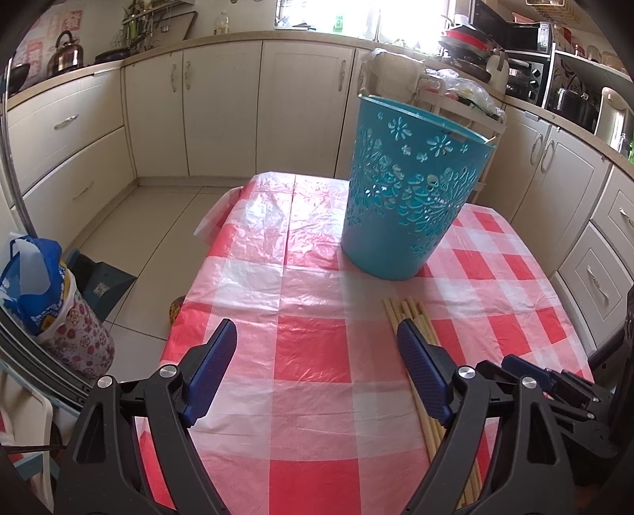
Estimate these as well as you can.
depth order the point at (130, 365) vs the point at (357, 248) - farther:
The point at (130, 365)
d(the point at (421, 168), the point at (130, 365)):
75.8 cm
camera depth of the point at (421, 168):
15.1 cm
distance from camera to the point at (227, 211):
42.4 cm
the point at (117, 172) range from camera:
89.2 cm
nearer of the point at (263, 306) and the point at (198, 210):
The point at (263, 306)
point-to-point distance the point at (117, 172)–the point at (263, 306):
129.1 cm
